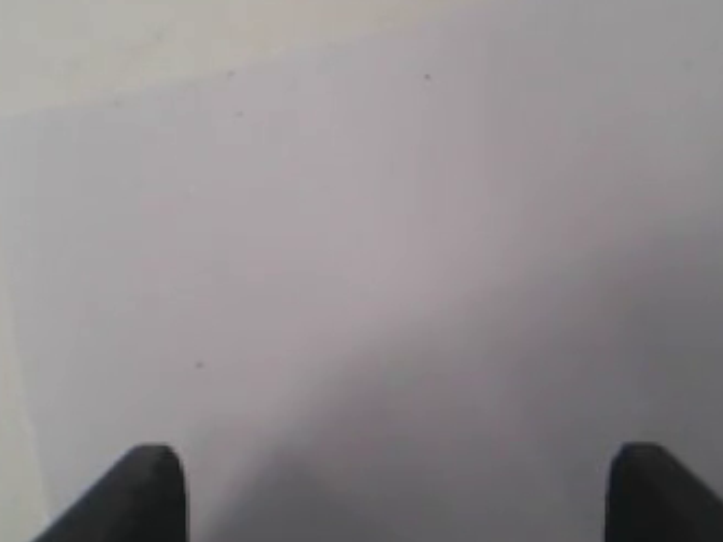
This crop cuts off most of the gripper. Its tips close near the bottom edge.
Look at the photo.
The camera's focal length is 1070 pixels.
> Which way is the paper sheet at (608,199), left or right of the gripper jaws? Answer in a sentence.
To center on the paper sheet at (608,199), the arm must translate right.
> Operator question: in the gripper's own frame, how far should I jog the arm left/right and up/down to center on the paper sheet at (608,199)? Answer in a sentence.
The alignment correction needed for the paper sheet at (608,199) in the tool frame is 1.1in to the right and 1.0in up.
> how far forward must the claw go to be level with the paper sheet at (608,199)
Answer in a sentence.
The along-axis distance from the fingertips to the paper sheet at (608,199) works out to 1.4in.
